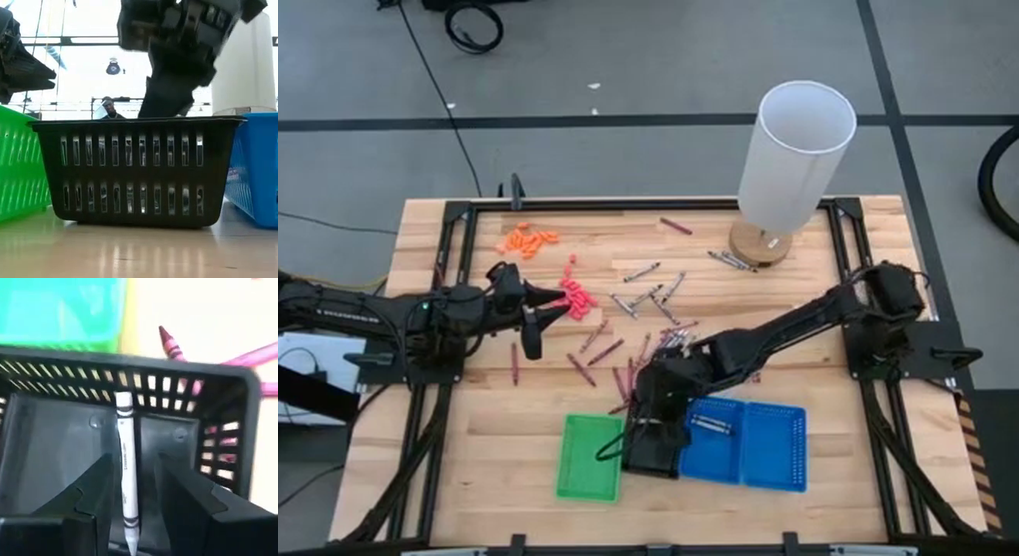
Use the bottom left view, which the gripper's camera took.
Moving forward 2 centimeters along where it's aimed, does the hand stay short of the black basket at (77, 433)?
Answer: yes
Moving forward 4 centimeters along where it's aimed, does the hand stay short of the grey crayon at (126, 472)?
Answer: no
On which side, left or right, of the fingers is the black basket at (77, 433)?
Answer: left
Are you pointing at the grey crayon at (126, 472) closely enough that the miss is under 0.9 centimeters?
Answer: no
